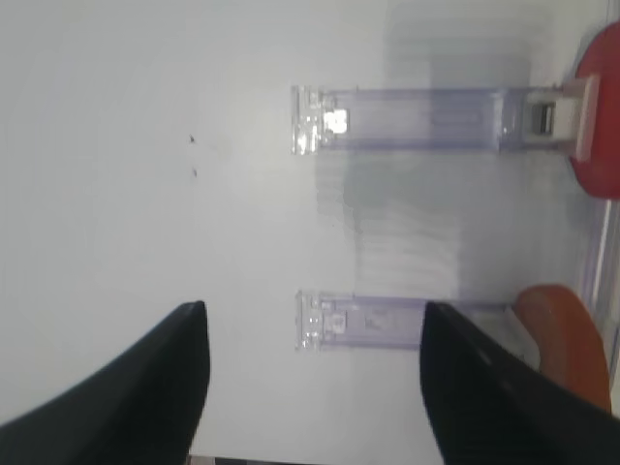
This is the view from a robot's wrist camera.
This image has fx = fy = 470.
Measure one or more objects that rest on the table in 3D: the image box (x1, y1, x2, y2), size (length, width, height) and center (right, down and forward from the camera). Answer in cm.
clear plastic tube: [292, 78, 598, 155]; [14.3, 3.6, 4.8]; [5.9, -5.8, 24.3] cm

